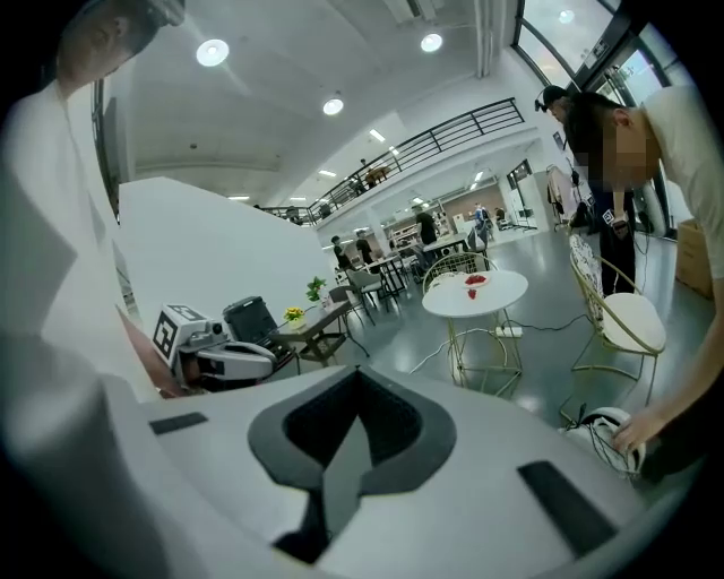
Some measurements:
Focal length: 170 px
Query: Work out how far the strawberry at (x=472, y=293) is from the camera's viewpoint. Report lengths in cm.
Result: Around 67.6 cm.
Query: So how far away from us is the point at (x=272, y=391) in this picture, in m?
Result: Around 0.063 m.
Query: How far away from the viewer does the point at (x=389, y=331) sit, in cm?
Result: Around 218.3 cm.
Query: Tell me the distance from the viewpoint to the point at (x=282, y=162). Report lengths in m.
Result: Around 4.796 m.
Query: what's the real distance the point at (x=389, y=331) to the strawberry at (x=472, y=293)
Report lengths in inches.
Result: Around 63.7 in.
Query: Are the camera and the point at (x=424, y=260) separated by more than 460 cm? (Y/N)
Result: N.
